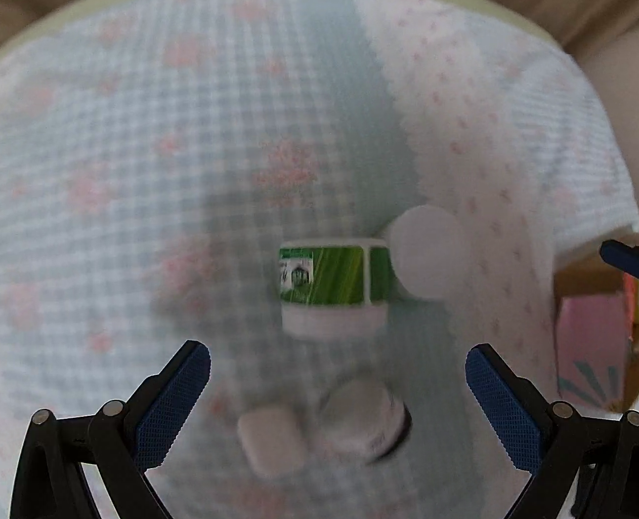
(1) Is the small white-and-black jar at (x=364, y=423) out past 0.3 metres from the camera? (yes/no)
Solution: no
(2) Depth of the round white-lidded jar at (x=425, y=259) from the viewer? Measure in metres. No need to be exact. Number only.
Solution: 0.20
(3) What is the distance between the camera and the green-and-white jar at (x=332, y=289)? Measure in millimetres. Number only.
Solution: 163
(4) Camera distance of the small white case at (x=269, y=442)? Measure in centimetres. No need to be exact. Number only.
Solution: 19
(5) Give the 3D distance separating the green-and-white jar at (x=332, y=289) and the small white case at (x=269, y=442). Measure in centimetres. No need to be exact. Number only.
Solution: 13
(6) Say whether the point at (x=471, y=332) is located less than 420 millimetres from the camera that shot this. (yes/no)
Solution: yes
